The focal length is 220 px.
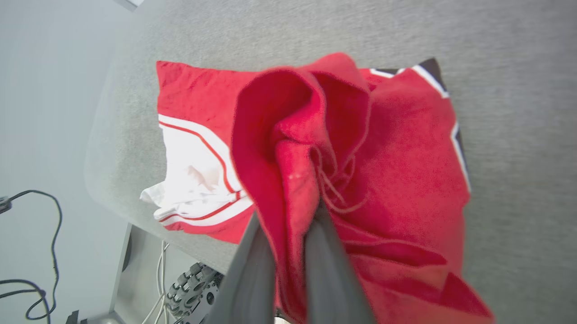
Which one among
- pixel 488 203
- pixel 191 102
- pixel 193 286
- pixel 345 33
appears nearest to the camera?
pixel 488 203

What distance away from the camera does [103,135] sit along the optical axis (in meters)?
0.417

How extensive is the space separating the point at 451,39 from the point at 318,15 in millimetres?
106

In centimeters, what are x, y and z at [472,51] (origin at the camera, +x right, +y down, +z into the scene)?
(10.7, -6.3, 12.3)

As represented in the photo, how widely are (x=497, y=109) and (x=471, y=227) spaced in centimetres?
6.5

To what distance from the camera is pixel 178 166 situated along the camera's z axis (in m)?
0.238

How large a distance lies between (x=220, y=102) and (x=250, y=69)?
0.044m

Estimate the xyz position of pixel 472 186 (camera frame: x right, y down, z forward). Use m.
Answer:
(0.102, 0.015, 0.118)

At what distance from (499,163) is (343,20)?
14.4 cm

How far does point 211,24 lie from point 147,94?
154 mm

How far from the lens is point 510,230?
108mm

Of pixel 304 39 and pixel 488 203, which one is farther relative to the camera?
pixel 304 39

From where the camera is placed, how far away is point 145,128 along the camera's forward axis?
12.67 inches

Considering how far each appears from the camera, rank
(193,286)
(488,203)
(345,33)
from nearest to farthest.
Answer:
1. (488,203)
2. (345,33)
3. (193,286)

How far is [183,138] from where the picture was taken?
0.765 ft

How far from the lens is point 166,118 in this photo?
0.797 feet

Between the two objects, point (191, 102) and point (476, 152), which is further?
point (191, 102)

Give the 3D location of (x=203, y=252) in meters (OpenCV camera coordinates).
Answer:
(-0.087, 0.097, 0.230)

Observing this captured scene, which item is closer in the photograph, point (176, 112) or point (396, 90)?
point (396, 90)

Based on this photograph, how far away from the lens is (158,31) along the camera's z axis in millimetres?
377

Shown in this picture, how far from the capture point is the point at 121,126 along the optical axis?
37.7 cm

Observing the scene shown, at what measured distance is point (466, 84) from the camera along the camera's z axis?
0.123m

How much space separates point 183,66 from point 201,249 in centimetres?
19.2
